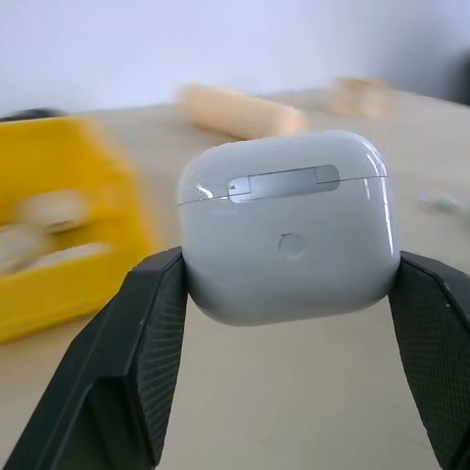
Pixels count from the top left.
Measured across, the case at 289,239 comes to 49 mm.
